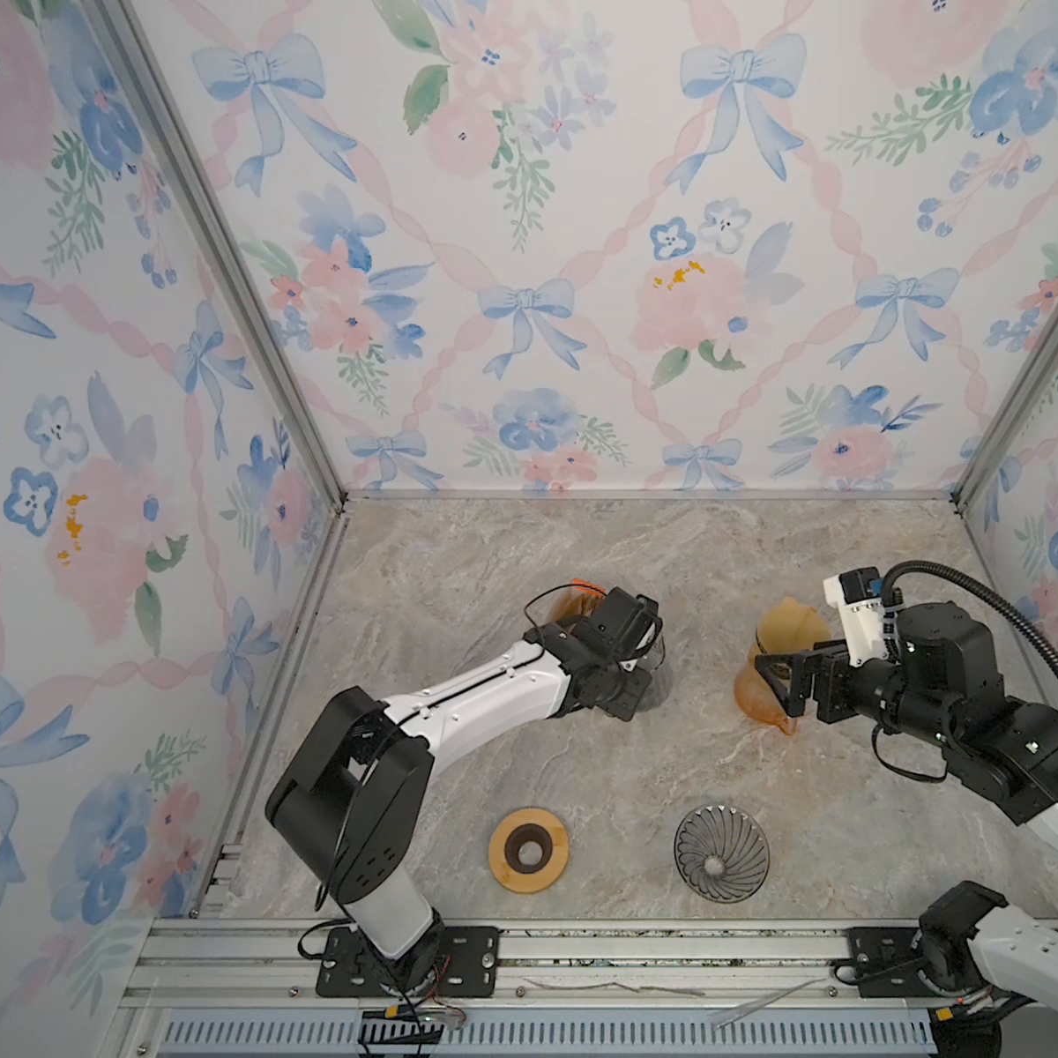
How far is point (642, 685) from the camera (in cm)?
80.4
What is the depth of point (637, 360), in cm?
107.3
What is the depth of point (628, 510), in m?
1.228
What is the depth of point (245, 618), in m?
0.990
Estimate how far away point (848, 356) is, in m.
1.074
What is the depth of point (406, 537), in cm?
118.3
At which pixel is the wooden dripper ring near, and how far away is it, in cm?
(528, 848), 83.8 cm
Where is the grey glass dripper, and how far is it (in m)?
(721, 851), 0.816 m
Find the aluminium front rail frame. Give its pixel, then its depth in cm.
(600, 989), 74.2 cm
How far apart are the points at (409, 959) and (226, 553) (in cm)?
60.0
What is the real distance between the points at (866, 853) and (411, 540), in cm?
86.1
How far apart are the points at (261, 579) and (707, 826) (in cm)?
77.5
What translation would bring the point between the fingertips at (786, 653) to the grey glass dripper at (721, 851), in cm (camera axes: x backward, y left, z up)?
-8.2, 5.8, -25.6
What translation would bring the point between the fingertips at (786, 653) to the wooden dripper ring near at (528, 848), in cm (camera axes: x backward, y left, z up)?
-10.5, 30.0, -26.2
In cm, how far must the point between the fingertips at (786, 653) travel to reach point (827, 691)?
11.1
